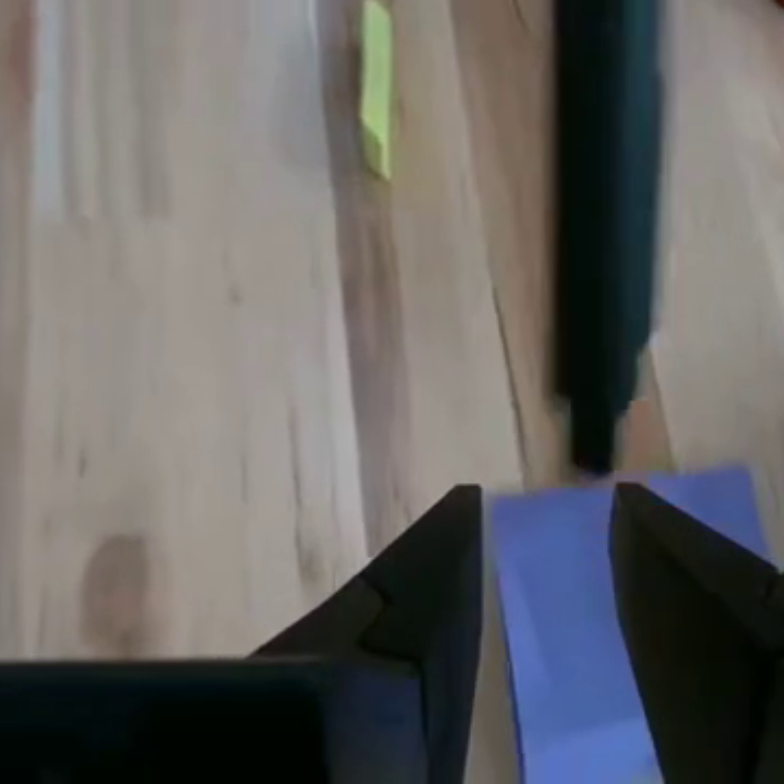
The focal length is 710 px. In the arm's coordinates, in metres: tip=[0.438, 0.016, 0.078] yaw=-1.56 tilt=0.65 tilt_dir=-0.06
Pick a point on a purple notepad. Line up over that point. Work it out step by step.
Purple notepad: pixel (584, 730)
Where the gripper would land: (508, 552)
Offset right in the image ≈ 0.020 m
Offset up in the image ≈ -0.044 m
Image right, in the arm's axes = (cos(yaw), sin(yaw)) = (cos(-1.56), sin(-1.56)) = (0.011, -1.000)
Image up, in the arm's axes = (-sin(yaw), cos(yaw)) = (1.000, 0.011)
Move = offset right · image right + offset up · image up = 0.020 · (0.011, -1.000) + (-0.044) · (1.000, 0.011) = (-0.044, -0.020) m
Target = tip + move = (0.438, 0.016) + (-0.044, -0.020) = (0.394, -0.004) m
Distance to move = √((-0.044)² + (-0.020)²) = 0.048 m
Lined up already (within 0.02 m)? 0.048 ≥ 0.02, so no
